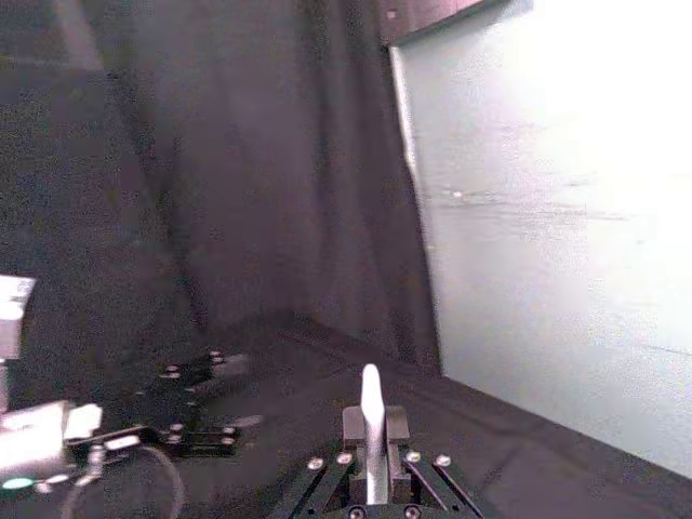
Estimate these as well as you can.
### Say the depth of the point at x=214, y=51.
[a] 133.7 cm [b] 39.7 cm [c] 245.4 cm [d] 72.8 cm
[d] 72.8 cm

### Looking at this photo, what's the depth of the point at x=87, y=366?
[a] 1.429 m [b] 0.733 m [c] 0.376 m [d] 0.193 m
[b] 0.733 m

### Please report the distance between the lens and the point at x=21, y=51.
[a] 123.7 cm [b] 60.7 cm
[b] 60.7 cm

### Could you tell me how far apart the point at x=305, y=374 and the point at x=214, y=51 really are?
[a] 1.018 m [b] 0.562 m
[b] 0.562 m

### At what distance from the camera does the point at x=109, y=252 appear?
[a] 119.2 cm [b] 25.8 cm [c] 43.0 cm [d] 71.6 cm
[d] 71.6 cm

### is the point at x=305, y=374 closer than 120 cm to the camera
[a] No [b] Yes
[b] Yes

